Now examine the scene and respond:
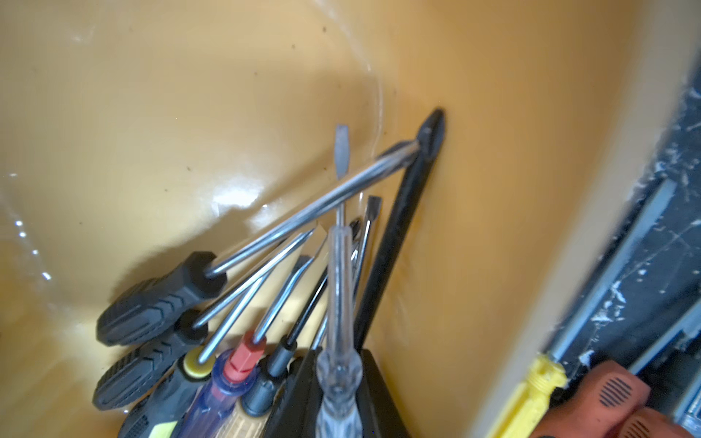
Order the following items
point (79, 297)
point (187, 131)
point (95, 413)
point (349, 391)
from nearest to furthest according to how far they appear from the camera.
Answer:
point (349, 391) < point (187, 131) < point (79, 297) < point (95, 413)

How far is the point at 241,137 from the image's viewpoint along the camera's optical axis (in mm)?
96

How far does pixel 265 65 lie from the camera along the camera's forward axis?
8.8 centimetres

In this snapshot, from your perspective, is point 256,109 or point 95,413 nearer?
point 256,109

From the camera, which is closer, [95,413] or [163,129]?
[163,129]

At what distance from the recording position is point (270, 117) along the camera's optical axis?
0.308ft

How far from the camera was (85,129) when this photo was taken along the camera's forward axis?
8.9cm

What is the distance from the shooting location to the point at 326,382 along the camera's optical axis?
74 mm

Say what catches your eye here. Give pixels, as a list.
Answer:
- clear-handled screwdriver [339,303]

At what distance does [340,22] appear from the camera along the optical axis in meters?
0.09

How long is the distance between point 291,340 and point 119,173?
10.7 centimetres

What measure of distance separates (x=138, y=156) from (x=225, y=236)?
0.04 m

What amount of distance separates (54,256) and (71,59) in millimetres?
74

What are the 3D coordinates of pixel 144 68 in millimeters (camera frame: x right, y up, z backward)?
(-69, 50, -86)

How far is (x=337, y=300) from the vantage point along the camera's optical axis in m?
0.08

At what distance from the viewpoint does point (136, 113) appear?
91 millimetres

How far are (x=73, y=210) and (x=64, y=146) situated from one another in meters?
0.02

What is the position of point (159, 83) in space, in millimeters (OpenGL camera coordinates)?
(-65, 46, -88)
